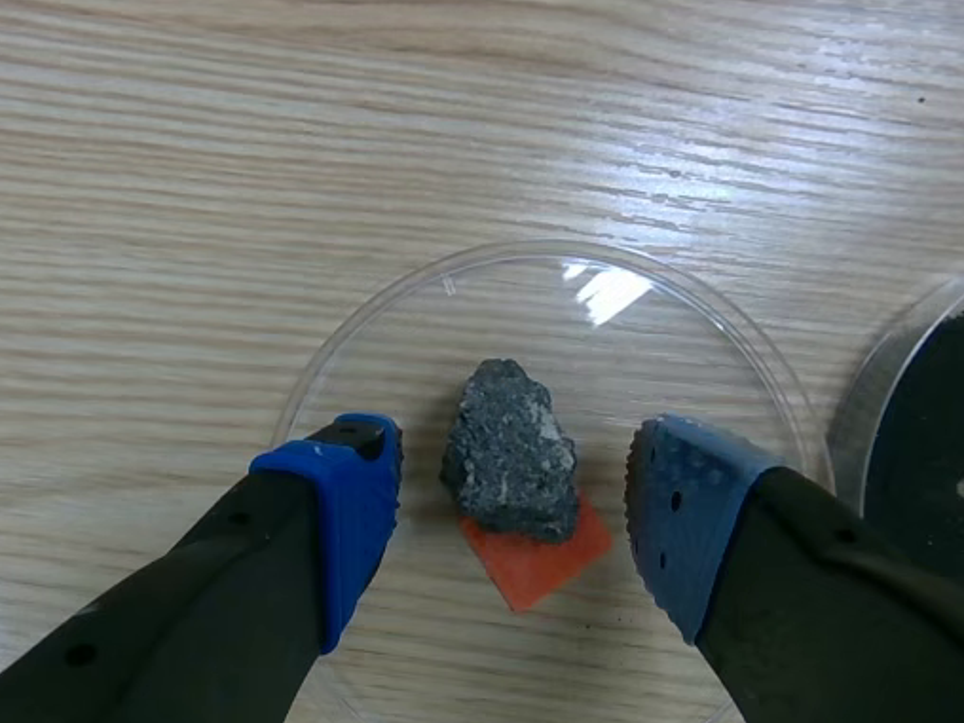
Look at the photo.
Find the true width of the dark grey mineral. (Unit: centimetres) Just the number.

1.9

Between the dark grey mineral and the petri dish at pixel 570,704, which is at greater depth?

petri dish

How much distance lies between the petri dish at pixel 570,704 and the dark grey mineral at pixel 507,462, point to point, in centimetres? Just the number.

5.2

